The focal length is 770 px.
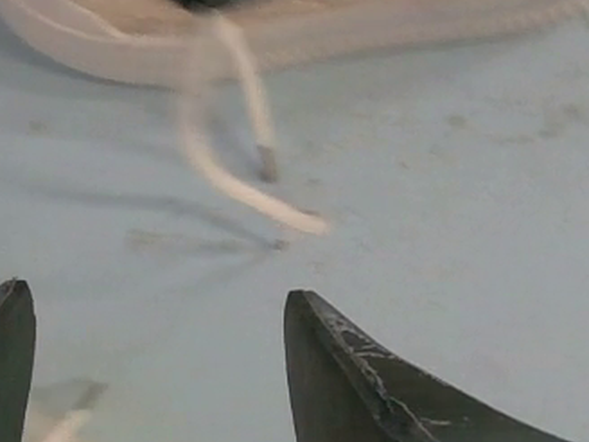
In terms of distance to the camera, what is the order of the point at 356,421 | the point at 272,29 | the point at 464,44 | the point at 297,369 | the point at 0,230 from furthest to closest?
the point at 0,230 → the point at 464,44 → the point at 272,29 → the point at 297,369 → the point at 356,421

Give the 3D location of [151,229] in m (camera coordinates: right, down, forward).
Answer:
(-0.063, 0.004, 0.331)

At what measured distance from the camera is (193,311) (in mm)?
328

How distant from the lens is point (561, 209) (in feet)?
1.010

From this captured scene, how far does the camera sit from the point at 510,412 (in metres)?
0.310

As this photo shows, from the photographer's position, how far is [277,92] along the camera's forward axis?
0.323 m

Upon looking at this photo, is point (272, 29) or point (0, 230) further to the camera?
point (0, 230)

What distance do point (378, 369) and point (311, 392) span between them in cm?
2.2

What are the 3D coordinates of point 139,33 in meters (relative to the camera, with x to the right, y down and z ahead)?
(-0.060, -0.072, 0.289)

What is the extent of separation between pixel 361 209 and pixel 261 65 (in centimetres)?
7.1

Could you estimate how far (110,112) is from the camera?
334 millimetres

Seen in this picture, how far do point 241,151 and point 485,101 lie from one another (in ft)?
0.319

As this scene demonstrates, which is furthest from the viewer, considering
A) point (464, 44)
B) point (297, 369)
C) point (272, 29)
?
point (464, 44)

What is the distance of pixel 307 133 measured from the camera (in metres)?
0.321

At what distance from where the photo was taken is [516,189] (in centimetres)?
31.0

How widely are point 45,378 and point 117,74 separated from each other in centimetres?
14.0

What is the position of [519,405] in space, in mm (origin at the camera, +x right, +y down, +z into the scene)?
(83, 69, 309)

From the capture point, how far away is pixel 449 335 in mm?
313

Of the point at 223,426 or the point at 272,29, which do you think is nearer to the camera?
the point at 272,29

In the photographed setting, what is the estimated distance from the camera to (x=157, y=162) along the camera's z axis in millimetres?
331

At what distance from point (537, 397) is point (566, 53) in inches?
5.10

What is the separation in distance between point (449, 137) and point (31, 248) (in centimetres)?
18.6
